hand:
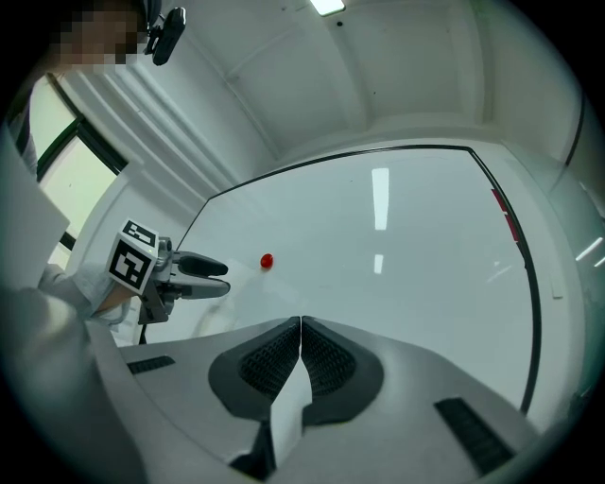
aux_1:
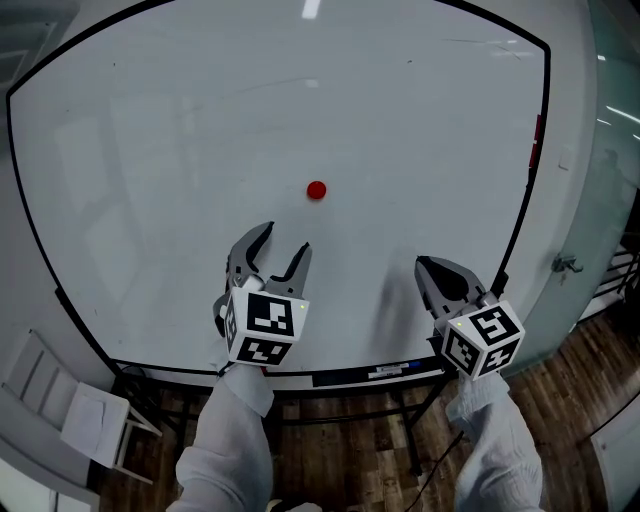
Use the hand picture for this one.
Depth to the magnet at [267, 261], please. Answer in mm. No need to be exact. 279
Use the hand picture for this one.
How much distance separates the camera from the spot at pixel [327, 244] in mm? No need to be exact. 249
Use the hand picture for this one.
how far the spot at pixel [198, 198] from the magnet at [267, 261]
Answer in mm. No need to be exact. 1451
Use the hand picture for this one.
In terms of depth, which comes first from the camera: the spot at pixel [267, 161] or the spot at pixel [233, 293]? spot at pixel [233, 293]
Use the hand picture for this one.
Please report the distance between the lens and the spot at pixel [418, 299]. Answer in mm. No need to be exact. 146
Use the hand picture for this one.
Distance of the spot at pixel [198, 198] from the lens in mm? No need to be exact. 1228
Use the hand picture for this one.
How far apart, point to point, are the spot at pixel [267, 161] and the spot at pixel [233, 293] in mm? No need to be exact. 2051
